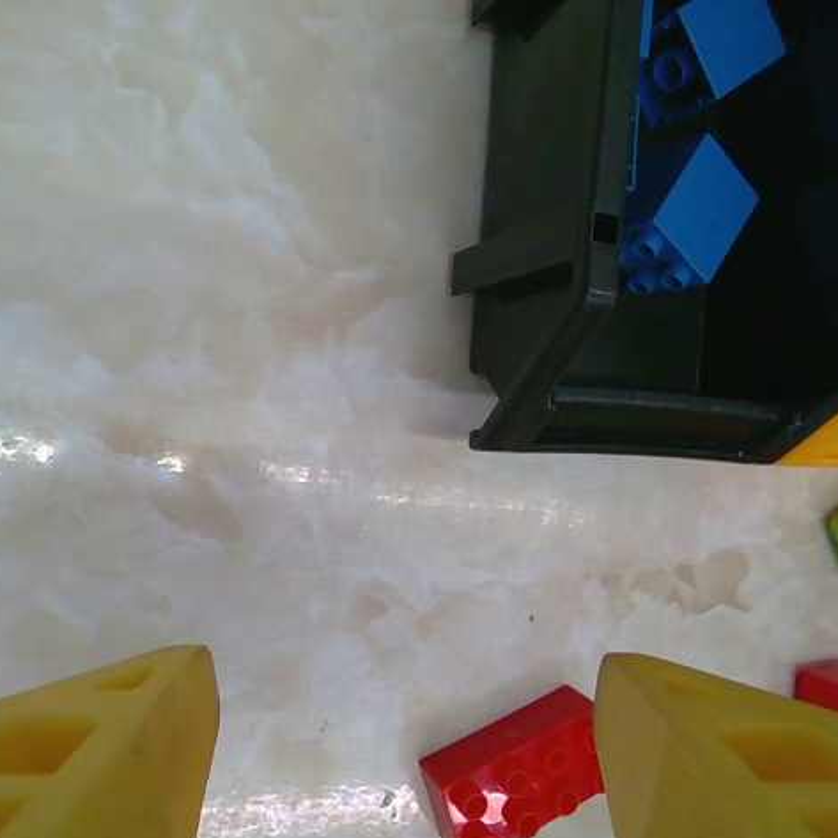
### If the blue brick near 690,208 were reflected across the gripper in the camera view, which side of the gripper would it end up on, right or left?
Left.

### Which side of the black container near 729,371 would you tap to send it away from the middle of the picture, right or left?
Left.

### In a mirrored copy of the camera image, which side of the blue brick near 690,208 would the red lego near 521,771 appear on: left or right?
Right.

